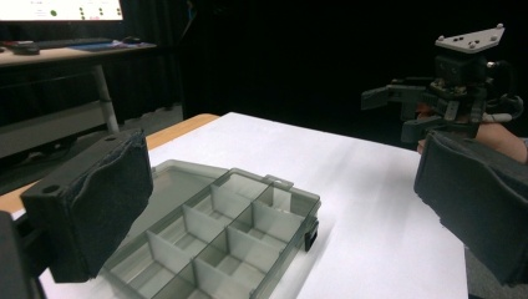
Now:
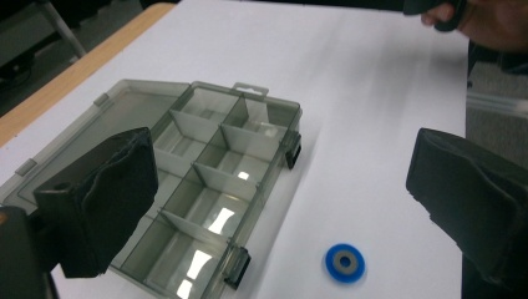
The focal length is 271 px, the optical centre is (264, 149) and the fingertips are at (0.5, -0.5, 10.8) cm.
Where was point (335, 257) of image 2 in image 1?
out of view
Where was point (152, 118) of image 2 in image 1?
[190, 192]
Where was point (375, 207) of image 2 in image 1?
[383, 296]
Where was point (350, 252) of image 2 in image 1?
out of view
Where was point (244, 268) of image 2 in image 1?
out of view
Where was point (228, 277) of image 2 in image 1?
out of view
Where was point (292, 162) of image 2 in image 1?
[309, 243]
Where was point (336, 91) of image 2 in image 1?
[348, 197]
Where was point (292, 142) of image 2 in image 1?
[310, 225]
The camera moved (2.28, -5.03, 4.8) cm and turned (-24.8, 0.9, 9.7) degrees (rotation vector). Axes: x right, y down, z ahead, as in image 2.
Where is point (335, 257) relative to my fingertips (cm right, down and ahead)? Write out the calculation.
Same point in image 1: out of view, so can't triangulate
Depth ≈ 20.8 cm
Right of the camera = (x - centre x) · depth / focal length = (335 - 264) · 20.8 / 271 = 5.4 cm
Down from the camera = (y - centre y) · depth / focal length = (257 - 149) · 20.8 / 271 = 8.3 cm
Offset = (right, down, depth) - fingertips = (5.4, 8.3, 20.8) - (0.5, -0.5, 10.8) = (4.9, 8.8, 10.0) cm
Between the fingers? no
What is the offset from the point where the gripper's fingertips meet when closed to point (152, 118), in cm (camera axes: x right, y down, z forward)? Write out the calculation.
Same point in image 1: (190, 192)
Lens distortion: small
Corrected for the turn = (190, 192) rotated by (24.8, -0.9, -9.7) degrees = (182, 86)
Shift in y = 86 - 118 = -32 px
Pixels from centre = 86 - 149 = -63 px
Depth = (focal length · move down - pixels from centre · move ahead) / shift = (271 · (-5.03) - (-63) · 4.8) / (-32) = (-1363.13 - (-302.4)) / (-32) = -1060.73 / (-32) = 33.1 cm
Right of the camera = (x - centre x) · depth / focal length = (152 - 264) · 33.1 / 271 = -13.7 cm
Down from the camera = (y - centre y) · depth / focal length = (118 - 149) · 33.1 / 271 = -3.8 cm
Offset = (right, down, depth) - fingertips = (-13.7, -3.8, 33.1) - (0.5, -0.5, 10.8) = (-14.2, -3.3, 22.3) cm
Between the fingers? no
